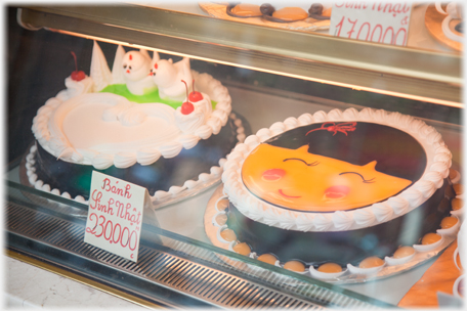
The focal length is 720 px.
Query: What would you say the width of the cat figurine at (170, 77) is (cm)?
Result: about 4.8 centimetres
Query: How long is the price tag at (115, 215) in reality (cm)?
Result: about 8.5 centimetres
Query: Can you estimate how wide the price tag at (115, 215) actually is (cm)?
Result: about 5.9 centimetres
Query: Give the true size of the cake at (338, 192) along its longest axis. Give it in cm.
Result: about 27.6 centimetres
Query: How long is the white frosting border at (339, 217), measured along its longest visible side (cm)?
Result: about 24.7 centimetres
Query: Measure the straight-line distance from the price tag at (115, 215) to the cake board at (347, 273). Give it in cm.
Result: about 25.3 centimetres
